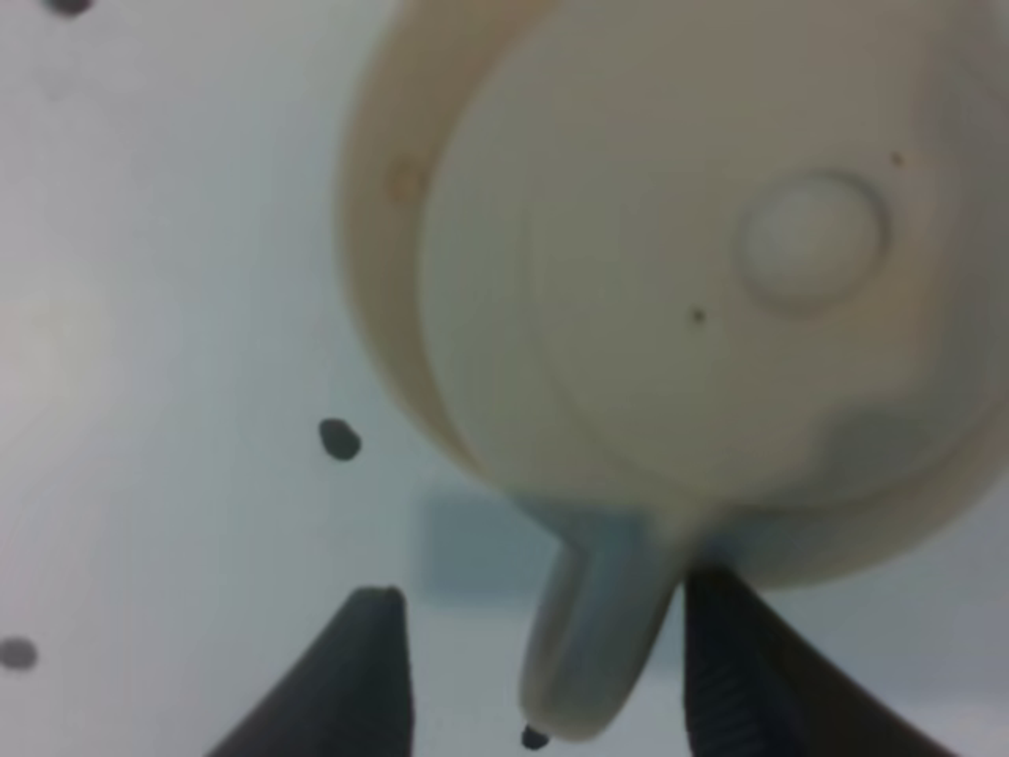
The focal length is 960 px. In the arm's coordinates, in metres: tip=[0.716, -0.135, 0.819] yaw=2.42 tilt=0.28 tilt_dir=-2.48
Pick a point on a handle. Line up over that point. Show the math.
Handle: at (604, 639)
Going straight down, the gripper lands at: (492, 496)
Gap right in the picture ~ 0.010 m
Gap up in the picture ~ -0.006 m
Picture right, in the arm's axes = (cos(yaw), sin(yaw)) = (cos(2.42), sin(2.42)) = (-0.751, 0.661)
Picture up, in the arm's axes = (-sin(yaw), cos(yaw)) = (-0.661, -0.751)
Move = gap right * picture right + gap up * picture up = 0.010 * (-0.751, 0.661) + (-0.006) * (-0.661, -0.751) = (-0.004, 0.011) m
New position = tip + move = (0.716, -0.135) + (-0.004, 0.011) = (0.712, -0.124) m
Length of the move = sqrt((-0.004)**2 + 0.011**2) = 0.012 m
Lined up before the move (within 0.02 m)? 0.012 < 0.02, so yes
